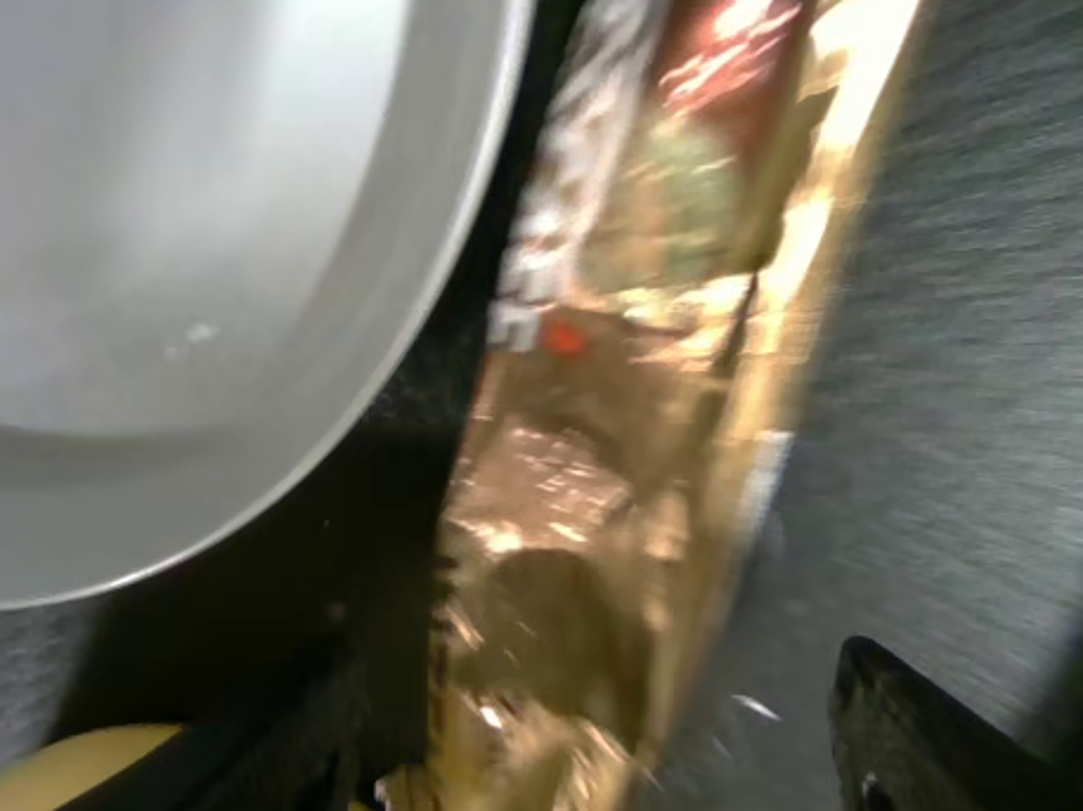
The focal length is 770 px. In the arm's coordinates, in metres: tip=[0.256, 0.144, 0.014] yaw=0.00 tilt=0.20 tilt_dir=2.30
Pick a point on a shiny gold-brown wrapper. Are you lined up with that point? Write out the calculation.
Shiny gold-brown wrapper: pixel (675, 256)
Going straight down, the gripper lands at: (597, 640)
Error right in the picture ≈ 0.008 m
Error up in the picture ≈ 0.050 m
Picture right, in the arm's axes = (cos(yaw), sin(yaw)) = (cos(0.00), sin(0.00)) = (1.000, 0.000)
Picture up, in the arm's axes = (-sin(yaw), cos(yaw)) = (0.000, 1.000)
Move = error right * picture right + error up * picture up = 0.008 * (1.000, 0.000) + 0.050 * (0.000, 1.000) = (0.008, 0.050) m
Target = tip + move = (0.256, 0.144) + (0.008, 0.050) = (0.264, 0.194) m
Distance to move = sqrt(0.008^2 + 0.050^2) = 0.051 m
Lined up (within 0.02 m)? 0.051 >= 0.02, so no
